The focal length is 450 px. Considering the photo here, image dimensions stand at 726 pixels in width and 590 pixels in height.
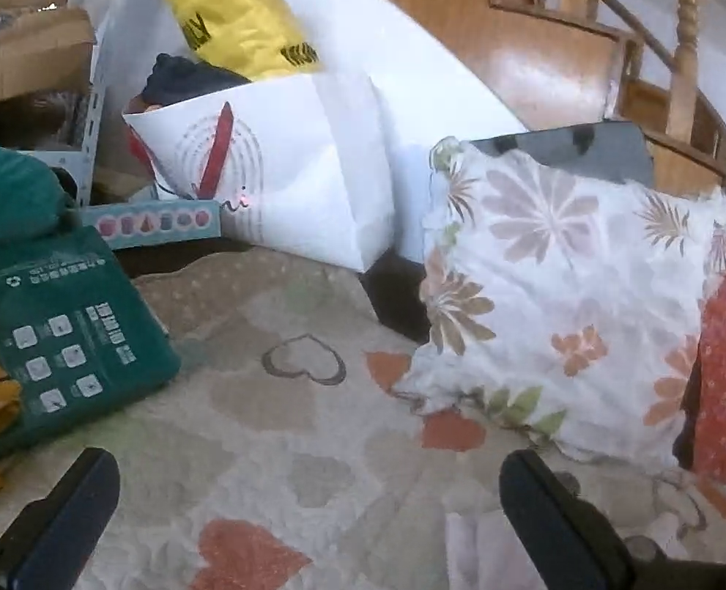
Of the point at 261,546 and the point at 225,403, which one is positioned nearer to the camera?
the point at 261,546

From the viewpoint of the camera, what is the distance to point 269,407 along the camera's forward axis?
0.465m

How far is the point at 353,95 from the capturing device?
719mm

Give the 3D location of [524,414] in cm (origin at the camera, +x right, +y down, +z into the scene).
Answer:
(21.2, 15.1, 54.3)

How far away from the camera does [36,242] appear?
41.0cm

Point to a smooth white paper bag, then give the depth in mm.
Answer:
[293,173], 666 mm

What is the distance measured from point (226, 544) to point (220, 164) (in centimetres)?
51.0

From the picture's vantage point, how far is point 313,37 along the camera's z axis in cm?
85.7

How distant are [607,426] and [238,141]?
2.112 feet

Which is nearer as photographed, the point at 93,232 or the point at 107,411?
the point at 107,411

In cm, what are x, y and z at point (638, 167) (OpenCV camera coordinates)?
(46.1, -21.3, 62.6)

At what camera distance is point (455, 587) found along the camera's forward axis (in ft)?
1.009

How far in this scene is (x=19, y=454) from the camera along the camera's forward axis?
0.278 meters

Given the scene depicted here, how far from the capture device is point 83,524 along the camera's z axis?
2.92 inches

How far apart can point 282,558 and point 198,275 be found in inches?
15.83

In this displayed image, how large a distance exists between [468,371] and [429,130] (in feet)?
1.525

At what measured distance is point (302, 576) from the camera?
0.932 feet

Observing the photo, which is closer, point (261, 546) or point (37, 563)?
point (37, 563)

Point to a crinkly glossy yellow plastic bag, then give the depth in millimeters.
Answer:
[235,10], 583 millimeters
